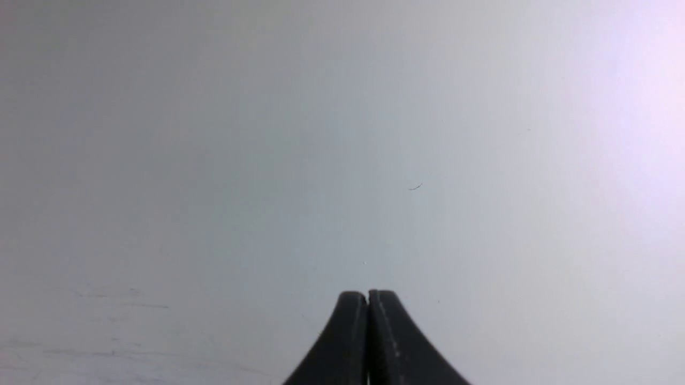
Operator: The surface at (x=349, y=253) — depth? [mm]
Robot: 852mm
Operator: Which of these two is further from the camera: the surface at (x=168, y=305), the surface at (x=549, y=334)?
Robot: the surface at (x=168, y=305)
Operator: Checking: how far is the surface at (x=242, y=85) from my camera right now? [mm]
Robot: 864mm
